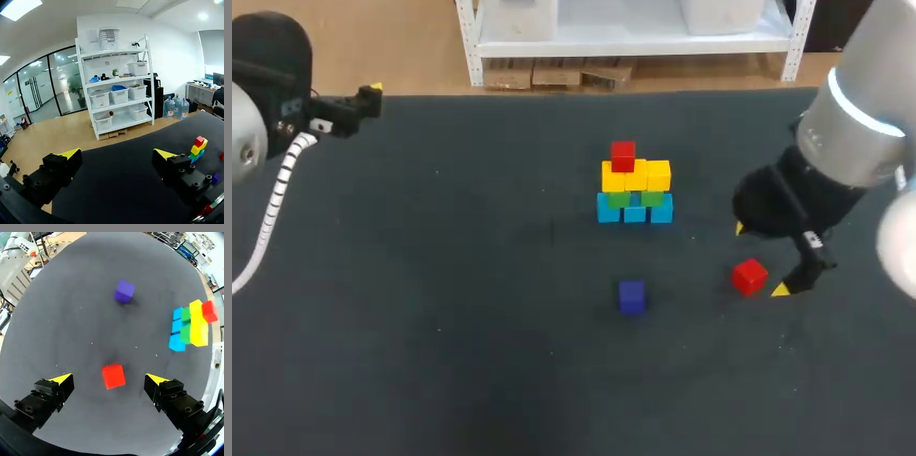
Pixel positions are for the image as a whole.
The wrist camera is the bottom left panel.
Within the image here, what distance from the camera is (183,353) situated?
20.4cm

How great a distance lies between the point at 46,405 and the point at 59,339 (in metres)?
0.130

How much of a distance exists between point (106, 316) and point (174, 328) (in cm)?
15.9

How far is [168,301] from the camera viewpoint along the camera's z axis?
0.211m

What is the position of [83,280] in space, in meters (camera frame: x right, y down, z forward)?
(-0.062, -0.136, 0.175)

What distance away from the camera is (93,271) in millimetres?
182

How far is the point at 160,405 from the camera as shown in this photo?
0.065 m

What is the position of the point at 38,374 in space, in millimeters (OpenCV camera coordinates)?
(-138, 60, 143)

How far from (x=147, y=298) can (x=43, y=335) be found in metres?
0.231

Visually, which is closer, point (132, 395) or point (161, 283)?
point (132, 395)

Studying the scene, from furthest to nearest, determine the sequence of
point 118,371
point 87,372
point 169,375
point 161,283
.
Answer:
point 161,283 → point 169,375 → point 87,372 → point 118,371

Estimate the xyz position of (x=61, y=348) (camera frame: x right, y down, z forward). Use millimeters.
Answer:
(-88, 7, 157)

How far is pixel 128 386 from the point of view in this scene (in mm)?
171

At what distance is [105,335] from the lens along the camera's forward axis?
17.3cm

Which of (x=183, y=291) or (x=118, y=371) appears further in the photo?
(x=183, y=291)

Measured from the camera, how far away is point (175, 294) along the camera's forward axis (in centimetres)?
22.2

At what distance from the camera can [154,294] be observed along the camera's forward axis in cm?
20.4

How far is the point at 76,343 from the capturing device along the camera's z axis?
16.2 cm

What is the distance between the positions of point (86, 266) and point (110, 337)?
187 millimetres

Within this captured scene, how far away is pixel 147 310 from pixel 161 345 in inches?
3.20

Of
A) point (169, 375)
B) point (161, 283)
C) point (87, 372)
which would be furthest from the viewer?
point (161, 283)

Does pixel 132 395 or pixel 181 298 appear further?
pixel 181 298

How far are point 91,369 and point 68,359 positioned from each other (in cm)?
4.4
